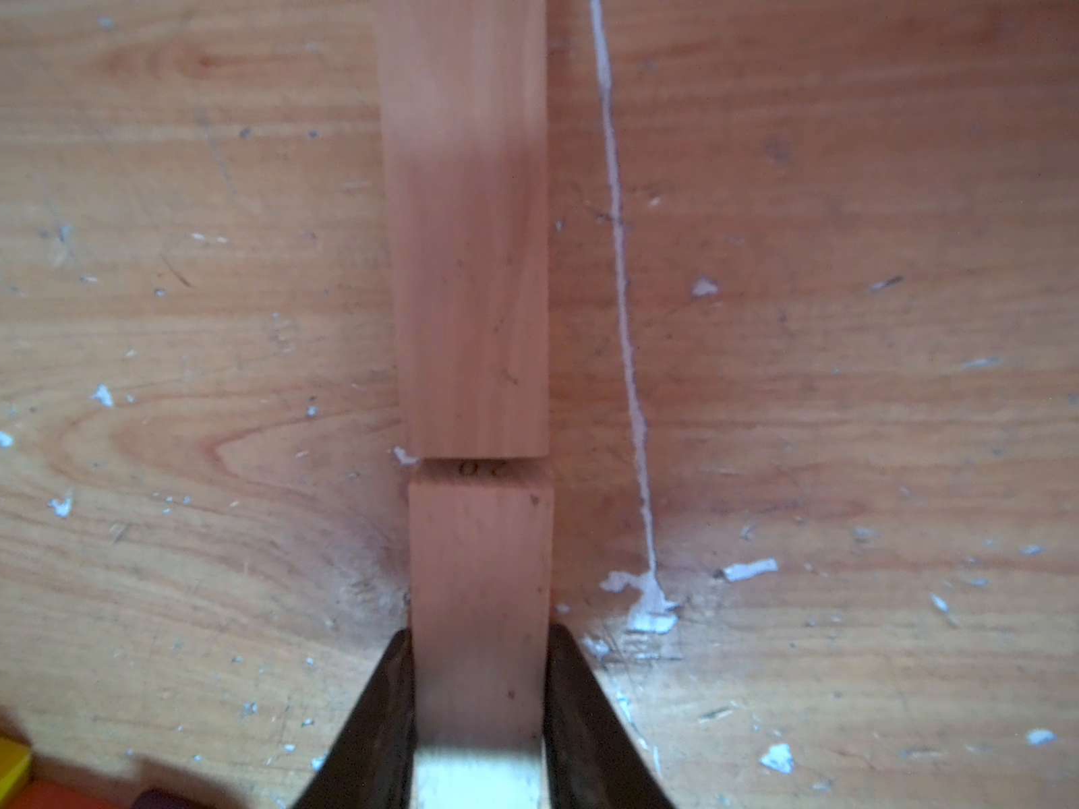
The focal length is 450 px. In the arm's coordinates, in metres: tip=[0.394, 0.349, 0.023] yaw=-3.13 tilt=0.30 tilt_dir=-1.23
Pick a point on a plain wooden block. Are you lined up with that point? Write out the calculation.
Plain wooden block: at (481, 560)
Where the gripper would land: (485, 652)
Offset right in the image: about -0.001 m
Offset up in the image: about 0.025 m
Image right, in the arm's axes = (cos(yaw), sin(yaw)) = (cos(-3.13), sin(-3.13)) = (-1.000, -0.012)
Image up, in the arm's axes = (-sin(yaw), cos(yaw)) = (0.012, -1.000)
Move = offset right * image right + offset up * image up = -0.001 * (-1.000, -0.012) + 0.025 * (0.012, -1.000) = (0.001, -0.025) m
Target = tip + move = (0.394, 0.349) + (0.001, -0.025) = (0.395, 0.324) m
Distance to move = sqrt(0.001^2 + (-0.025)^2) = 0.025 m
Lined up (within 0.02 m)? 0.025 >= 0.02, so no
